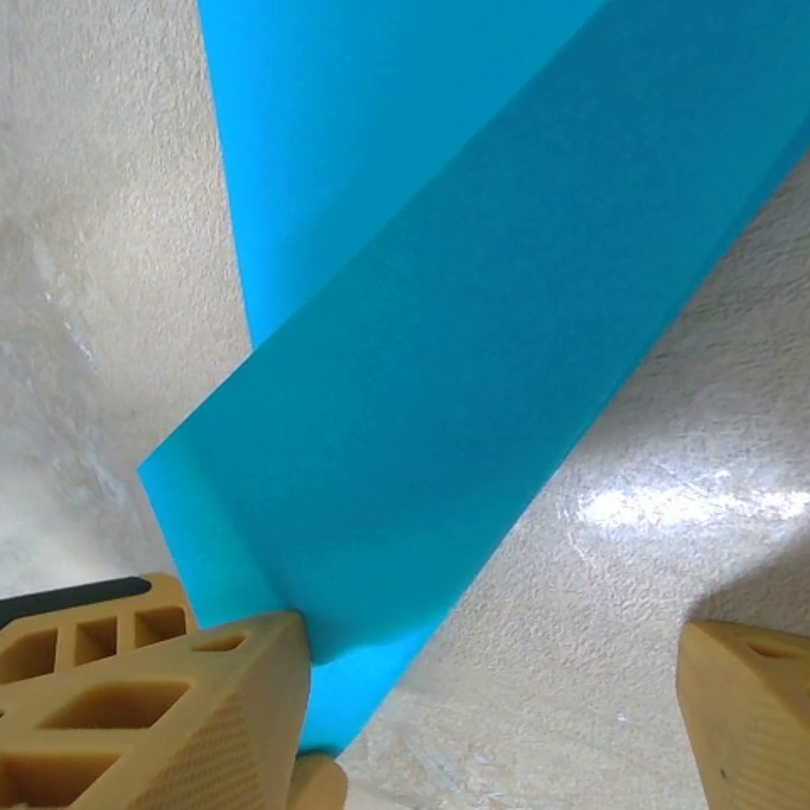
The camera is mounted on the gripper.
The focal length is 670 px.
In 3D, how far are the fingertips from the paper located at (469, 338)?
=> about 0.046 meters
